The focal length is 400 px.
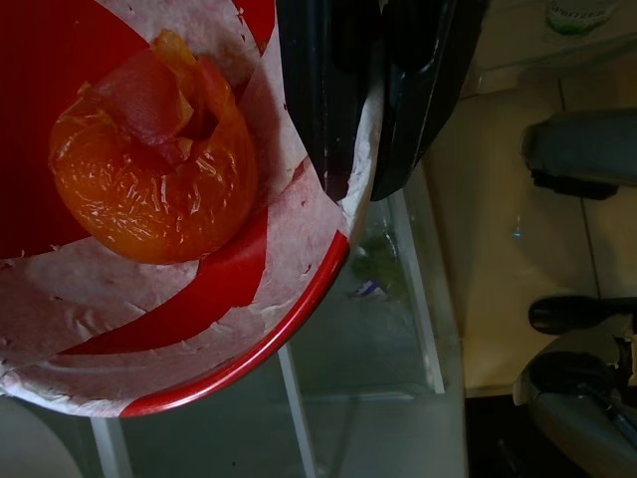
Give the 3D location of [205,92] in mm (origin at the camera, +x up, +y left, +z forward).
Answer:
(51, 37, 129)

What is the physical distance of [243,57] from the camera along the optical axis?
14.7 centimetres

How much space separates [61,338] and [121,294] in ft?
0.079

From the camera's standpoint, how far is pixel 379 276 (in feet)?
2.020

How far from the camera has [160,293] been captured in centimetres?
14.5

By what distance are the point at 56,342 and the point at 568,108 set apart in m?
0.796

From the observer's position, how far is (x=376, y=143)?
7.3cm

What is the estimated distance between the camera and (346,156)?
0.244 feet

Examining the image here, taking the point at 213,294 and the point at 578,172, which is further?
the point at 578,172

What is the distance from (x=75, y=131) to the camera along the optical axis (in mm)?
119

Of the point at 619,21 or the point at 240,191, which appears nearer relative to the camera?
the point at 240,191

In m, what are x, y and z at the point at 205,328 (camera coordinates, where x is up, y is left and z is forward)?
(-0.027, 0.038, 0.133)

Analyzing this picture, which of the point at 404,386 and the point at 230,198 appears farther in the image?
the point at 404,386

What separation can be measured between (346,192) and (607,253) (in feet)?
2.584

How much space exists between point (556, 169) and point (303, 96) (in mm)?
500

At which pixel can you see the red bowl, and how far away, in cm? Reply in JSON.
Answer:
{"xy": [198, 330], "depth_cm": 13.3}

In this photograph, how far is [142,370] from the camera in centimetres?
11.3

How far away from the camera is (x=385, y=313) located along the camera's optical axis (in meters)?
0.608
